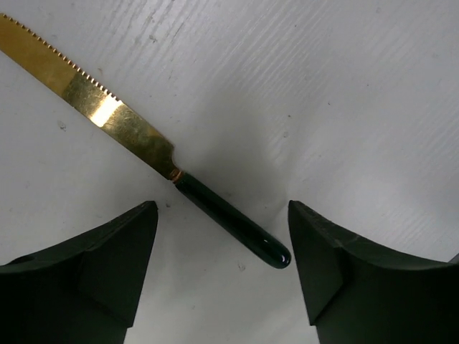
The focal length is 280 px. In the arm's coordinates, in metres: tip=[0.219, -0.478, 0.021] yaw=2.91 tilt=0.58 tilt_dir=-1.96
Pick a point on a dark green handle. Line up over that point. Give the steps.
Dark green handle: pixel (241, 227)
Going straight down, the gripper lands at: (220, 206)
Offset right in the image: about 0.010 m
Offset up in the image: about -0.013 m
Image right, in the arm's axes = (cos(yaw), sin(yaw)) = (cos(2.91), sin(2.91)) = (-0.973, 0.230)
Image up, in the arm's axes = (-sin(yaw), cos(yaw)) = (-0.230, -0.973)
Move = offset right * image right + offset up * image up = 0.010 * (-0.973, 0.230) + (-0.013) * (-0.230, -0.973) = (-0.007, 0.015) m
New position = tip + move = (0.219, -0.478) + (-0.007, 0.015) = (0.212, -0.463) m
Length of the move = sqrt((-0.007)^2 + 0.015^2) = 0.017 m
Lined up to begin with (within 0.02 m)? 0.017 < 0.02, so yes
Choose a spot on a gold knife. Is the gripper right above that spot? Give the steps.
Gold knife: pixel (27, 49)
Going straight down, the gripper lands at: (220, 206)
Offset right in the image: about -0.080 m
Offset up in the image: about 0.077 m
Image right, in the arm's axes = (cos(yaw), sin(yaw)) = (cos(2.91), sin(2.91)) = (-0.973, 0.230)
Image up, in the arm's axes = (-sin(yaw), cos(yaw)) = (-0.230, -0.973)
Move = offset right * image right + offset up * image up = -0.080 * (-0.973, 0.230) + 0.077 * (-0.230, -0.973) = (0.060, -0.093) m
New position = tip + move = (0.219, -0.478) + (0.060, -0.093) = (0.279, -0.571) m
Length of the move = sqrt(0.060^2 + (-0.093)^2) = 0.111 m
Lined up (within 0.02 m)? 0.111 >= 0.02, so no
